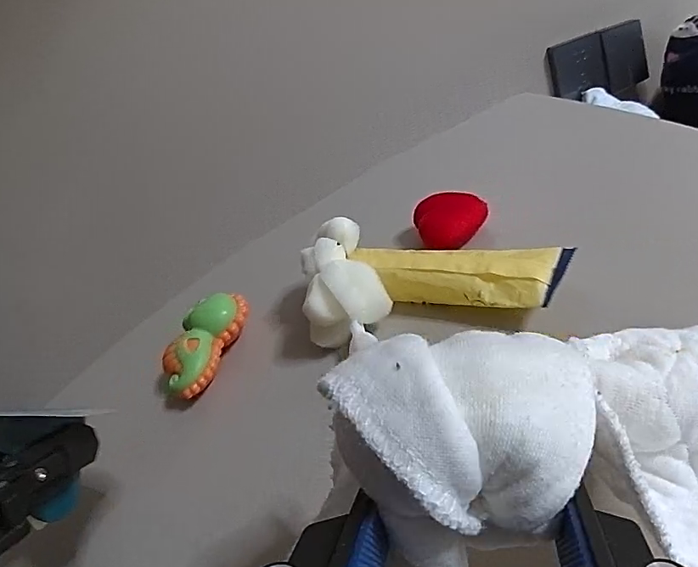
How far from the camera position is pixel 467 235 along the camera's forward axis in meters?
0.310

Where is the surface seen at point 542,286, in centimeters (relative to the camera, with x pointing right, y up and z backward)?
(9.3, 0.0, -24.0)

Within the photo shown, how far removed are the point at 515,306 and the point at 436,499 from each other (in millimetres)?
172

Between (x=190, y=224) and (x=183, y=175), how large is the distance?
40 mm

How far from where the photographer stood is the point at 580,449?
0.284ft

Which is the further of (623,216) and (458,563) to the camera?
(623,216)

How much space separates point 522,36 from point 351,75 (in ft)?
0.646

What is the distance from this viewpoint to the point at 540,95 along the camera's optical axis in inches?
19.22

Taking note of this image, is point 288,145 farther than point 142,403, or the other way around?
point 288,145

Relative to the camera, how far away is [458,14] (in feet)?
1.438

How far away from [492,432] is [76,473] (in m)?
0.191

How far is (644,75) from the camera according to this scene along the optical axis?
1.837 ft

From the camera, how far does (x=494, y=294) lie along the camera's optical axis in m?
0.252

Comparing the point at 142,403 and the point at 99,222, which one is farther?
the point at 99,222

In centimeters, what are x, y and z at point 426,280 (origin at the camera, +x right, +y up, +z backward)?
(4.1, 0.2, -27.2)

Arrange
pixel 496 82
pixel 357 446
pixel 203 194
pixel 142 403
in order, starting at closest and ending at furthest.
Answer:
pixel 357 446
pixel 142 403
pixel 203 194
pixel 496 82

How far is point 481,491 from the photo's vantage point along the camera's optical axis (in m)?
0.089

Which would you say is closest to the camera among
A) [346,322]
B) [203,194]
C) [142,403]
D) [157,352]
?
[346,322]

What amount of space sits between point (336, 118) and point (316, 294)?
211 millimetres

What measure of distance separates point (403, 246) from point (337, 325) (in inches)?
3.73

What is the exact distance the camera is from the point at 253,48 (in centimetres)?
37.4

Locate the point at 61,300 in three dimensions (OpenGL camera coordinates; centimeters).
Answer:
(-23.2, -0.5, -37.1)

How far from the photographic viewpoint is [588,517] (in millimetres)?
81
